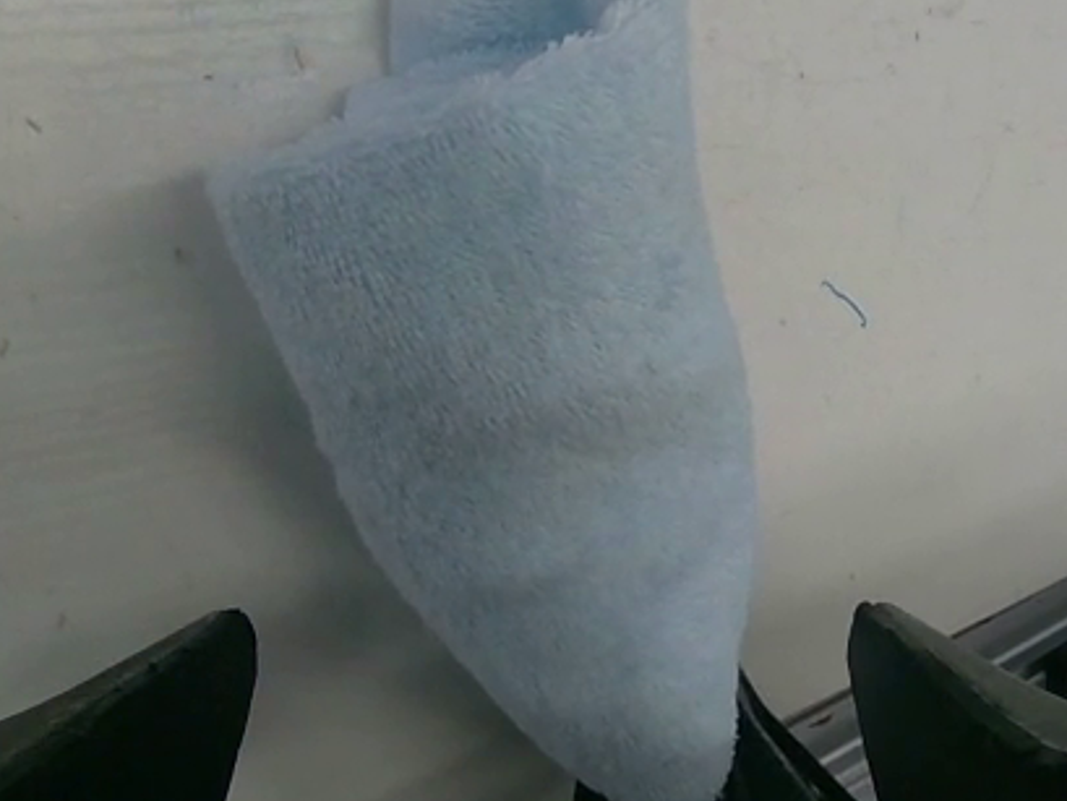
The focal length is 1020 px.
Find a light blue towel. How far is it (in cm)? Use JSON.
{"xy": [473, 259], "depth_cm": 16.5}
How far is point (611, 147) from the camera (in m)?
0.16
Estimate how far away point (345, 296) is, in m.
0.17
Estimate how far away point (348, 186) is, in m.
0.16
